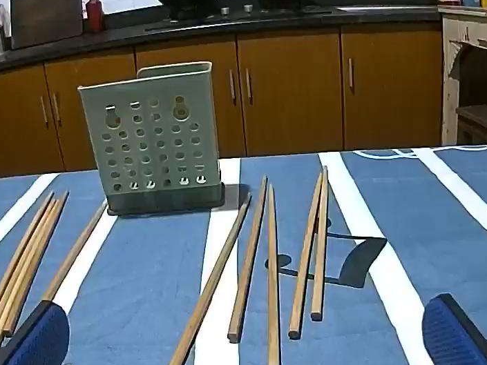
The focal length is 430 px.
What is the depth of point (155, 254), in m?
0.37
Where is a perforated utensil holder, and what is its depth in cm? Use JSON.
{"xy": [153, 125], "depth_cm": 41.2}
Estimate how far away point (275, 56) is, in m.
1.51
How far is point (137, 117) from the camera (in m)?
0.41
